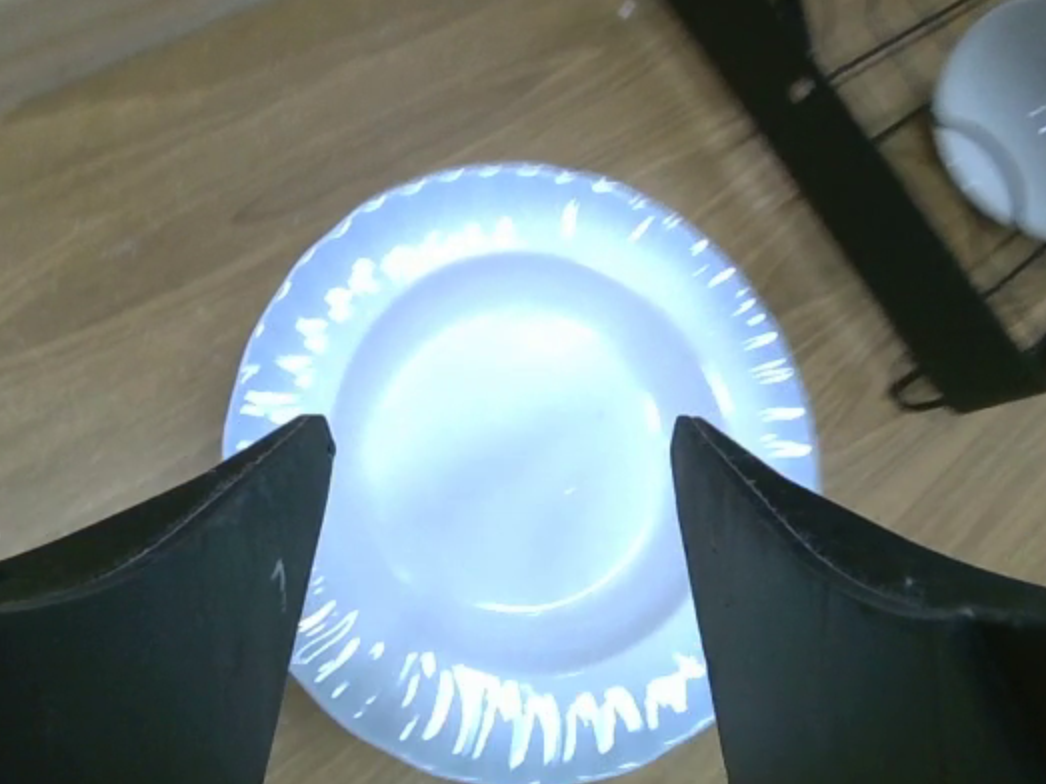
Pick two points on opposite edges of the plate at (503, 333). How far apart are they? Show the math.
Actual span ≈ 20.5 cm
Edges: (384, 748), (632, 190)
Apparent span = √((632 - 384)² + (748 - 190)²) = 611 px
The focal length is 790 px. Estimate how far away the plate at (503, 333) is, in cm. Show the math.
Distance from the camera = focal length · actual span / apparent span = 790 · 20.5 / 611 = 26.5 cm
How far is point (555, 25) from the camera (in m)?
0.364
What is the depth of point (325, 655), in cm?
22.3
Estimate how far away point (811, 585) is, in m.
0.076
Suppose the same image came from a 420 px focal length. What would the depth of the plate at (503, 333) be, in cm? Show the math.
Distance from the camera = focal length · actual span / apparent span = 420 · 20.5 / 611 = 14.1 cm
